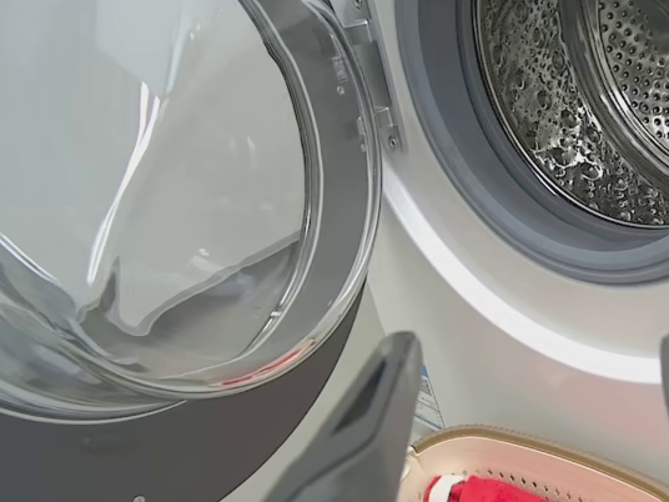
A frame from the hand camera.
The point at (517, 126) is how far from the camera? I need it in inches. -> 22.4 in, roughly.
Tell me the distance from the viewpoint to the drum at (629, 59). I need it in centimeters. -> It's roughly 67.1 cm from the lens.
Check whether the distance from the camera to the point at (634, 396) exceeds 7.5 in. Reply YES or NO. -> YES
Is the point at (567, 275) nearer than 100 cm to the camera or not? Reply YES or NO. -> YES
